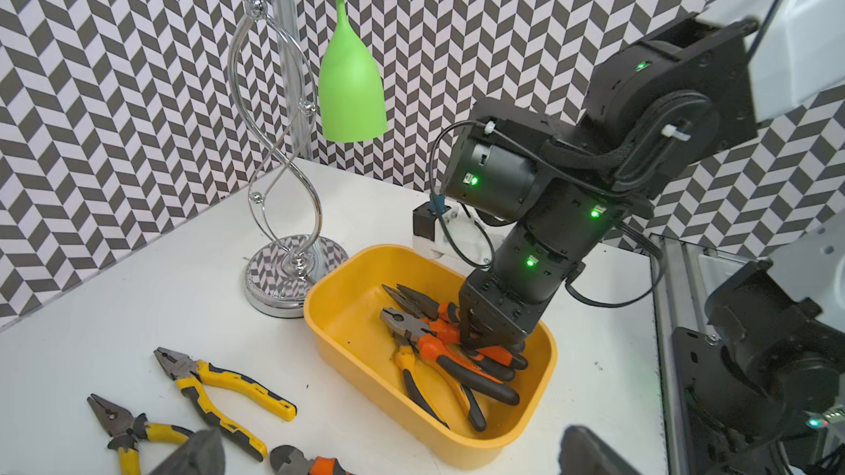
Query: How much reach is still needed along the approach axis to get level with the storage box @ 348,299? [cm] Digits only.
Result: 30.6
Query: Camera view: the big yellow pliers @ 191,372 left or right of the gripper?
Result: left
Query: Does the storage box lie left or right of the jaws?
Result: left
Query: how far till the fingertips are even with the big yellow pliers @ 191,372
[cm] Digits only.
Result: 20.6
